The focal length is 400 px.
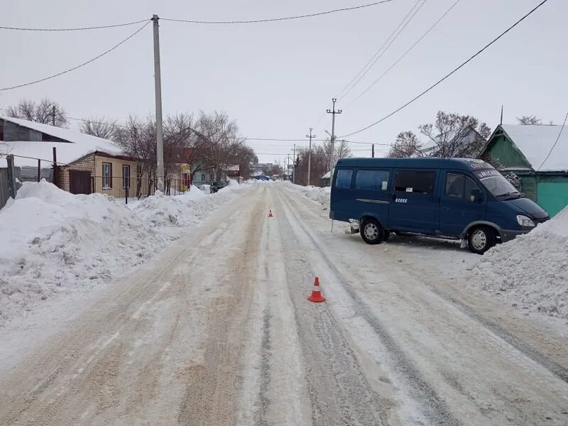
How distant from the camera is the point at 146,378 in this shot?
375 cm

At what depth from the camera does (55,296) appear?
609 centimetres

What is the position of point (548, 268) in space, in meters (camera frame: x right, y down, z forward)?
(4.30, 0.90, 6.57)

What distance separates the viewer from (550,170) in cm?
2023

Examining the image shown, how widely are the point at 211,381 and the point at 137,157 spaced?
27.8 metres

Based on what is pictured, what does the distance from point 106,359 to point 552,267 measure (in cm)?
663

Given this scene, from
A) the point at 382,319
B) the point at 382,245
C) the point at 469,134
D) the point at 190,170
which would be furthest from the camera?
the point at 190,170

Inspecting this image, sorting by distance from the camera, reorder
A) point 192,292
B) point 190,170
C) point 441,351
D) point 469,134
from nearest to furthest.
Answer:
point 441,351 → point 192,292 → point 469,134 → point 190,170

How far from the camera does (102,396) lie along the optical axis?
3447 millimetres

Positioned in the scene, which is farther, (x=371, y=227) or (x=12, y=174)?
(x=371, y=227)

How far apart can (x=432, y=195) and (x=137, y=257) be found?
7577 mm

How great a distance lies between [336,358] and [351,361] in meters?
0.15

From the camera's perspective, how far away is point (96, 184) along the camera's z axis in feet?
88.9

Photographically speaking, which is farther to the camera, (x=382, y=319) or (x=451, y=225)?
(x=451, y=225)

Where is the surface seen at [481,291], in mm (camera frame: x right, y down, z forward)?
(3373, 1338, 6887)

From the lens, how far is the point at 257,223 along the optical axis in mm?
16203

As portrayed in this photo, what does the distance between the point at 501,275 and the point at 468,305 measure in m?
1.67

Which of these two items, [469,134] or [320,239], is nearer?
[320,239]

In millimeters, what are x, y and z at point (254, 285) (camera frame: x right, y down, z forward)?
(-511, 1250, 7004)

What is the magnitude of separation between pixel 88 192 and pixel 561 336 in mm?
26837

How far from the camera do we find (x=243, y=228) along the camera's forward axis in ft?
47.8

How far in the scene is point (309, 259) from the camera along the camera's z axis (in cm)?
932

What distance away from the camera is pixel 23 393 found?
3.50 meters
